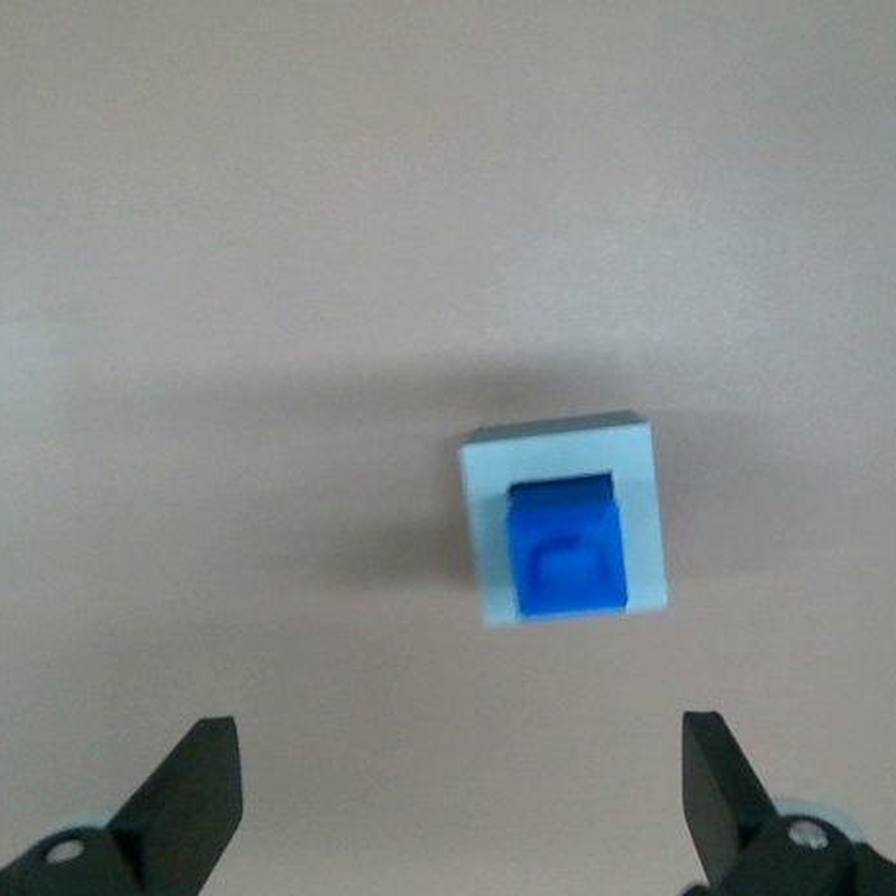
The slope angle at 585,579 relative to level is 4°.
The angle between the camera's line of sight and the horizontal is 80°.
